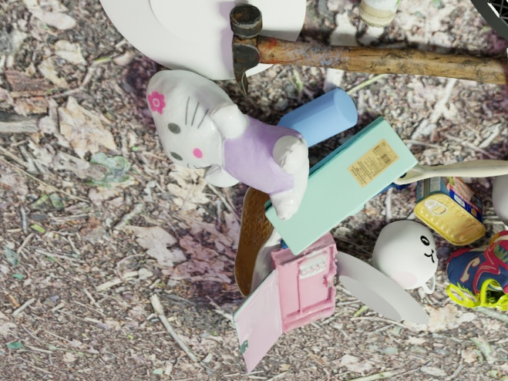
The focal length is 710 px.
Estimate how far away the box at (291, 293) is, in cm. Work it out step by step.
Endpoints: (234, 324), (337, 251)
Actual span ≈ 17.9 cm
Apparent span = √((337 − 234)² + (324 − 251)²) = 126 px
Depth = focal length × actual span / apparent span = 710 × 17.9 / 126 = 100.9 cm
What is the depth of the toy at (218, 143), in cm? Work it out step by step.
Endpoints: (146, 93), (307, 186)
Actual span ≈ 21.4 cm
Apparent span = √((307 − 146)² + (186 − 93)²) = 186 px
Depth = focal length × actual span / apparent span = 710 × 21.4 / 186 = 81.7 cm
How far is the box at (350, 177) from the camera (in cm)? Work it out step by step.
Endpoints: (278, 233), (400, 138)
Actual span ≈ 18.5 cm
Apparent span = √((400 − 278)² + (233 − 138)²) = 155 px
Depth = focal length × actual span / apparent span = 710 × 18.5 / 155 = 84.7 cm
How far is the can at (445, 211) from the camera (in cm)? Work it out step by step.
Endpoints: (413, 211), (482, 211)
Actual span ≈ 8.9 cm
Apparent span = 482 − 413 = 69 px
Depth = focal length × actual span / apparent span = 710 × 8.9 / 69 = 91.6 cm
